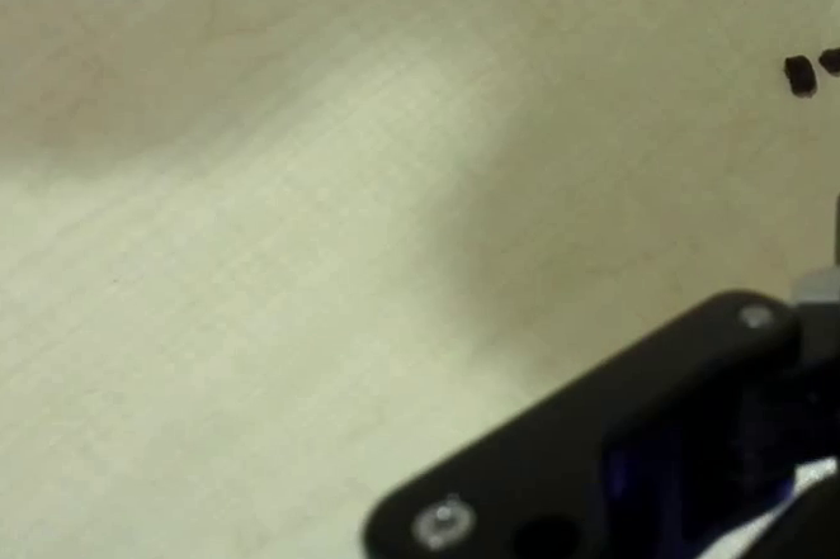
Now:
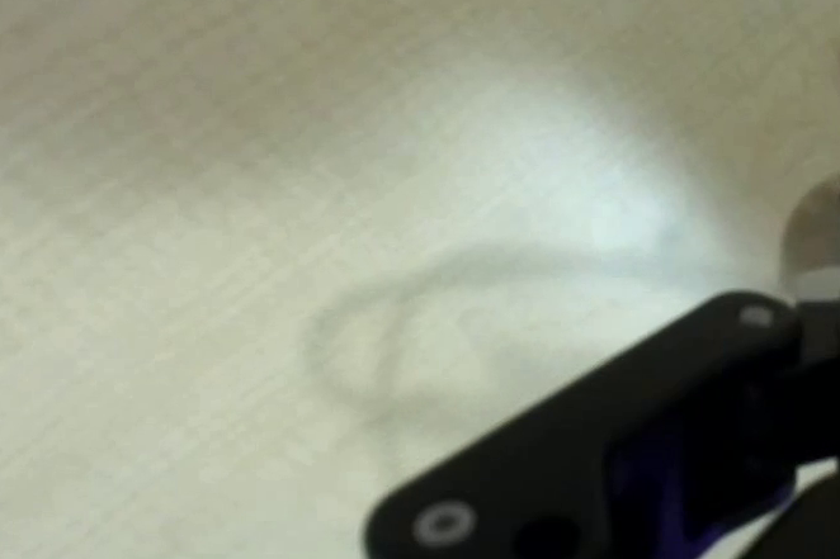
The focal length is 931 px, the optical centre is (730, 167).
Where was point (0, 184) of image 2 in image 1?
[284, 197]
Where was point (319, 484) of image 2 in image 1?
[465, 390]
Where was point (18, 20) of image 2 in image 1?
[290, 105]
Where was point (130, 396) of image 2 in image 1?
[353, 326]
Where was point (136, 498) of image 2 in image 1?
[359, 394]
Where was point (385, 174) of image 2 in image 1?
[488, 180]
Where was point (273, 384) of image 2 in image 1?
[433, 319]
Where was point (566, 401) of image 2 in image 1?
on the gripper
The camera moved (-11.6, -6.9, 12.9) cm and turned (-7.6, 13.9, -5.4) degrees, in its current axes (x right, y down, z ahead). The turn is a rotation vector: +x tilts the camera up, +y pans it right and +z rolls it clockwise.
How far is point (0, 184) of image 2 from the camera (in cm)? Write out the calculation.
Same point in image 1: (284, 197)
Lens distortion: small
Without the rotation = (284, 197) rotated by (7.6, -13.9, 5.4) degrees = (-38, 5)
Parallax in y = 5 - 184 = -179 px
Pixels from centre = 5 - 167 = -162 px
Depth = (focal length · move down - pixels from centre · move ahead) / parallax = (931 · (-6.9) - (-162) · 12.9) / (-179) = (-6423.9 - (-2089.8)) / (-179) = -4334.1 / (-179) = 24.2 cm
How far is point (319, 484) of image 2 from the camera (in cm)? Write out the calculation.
Same point in image 1: (465, 390)
Lens distortion: small
Without the rotation = (465, 390) rotated by (7.6, -13.9, 5.4) degrees = (190, 240)
Parallax in y = 240 - 484 = -244 px
Pixels from centre = 240 - 167 = 73 px
Depth = (focal length · move down - pixels from centre · move ahead) / parallax = (931 · (-6.9) - 73 · 12.9) / (-244) = (-6423.9 - 941.7) / (-244) = -7365.6 / (-244) = 30.2 cm
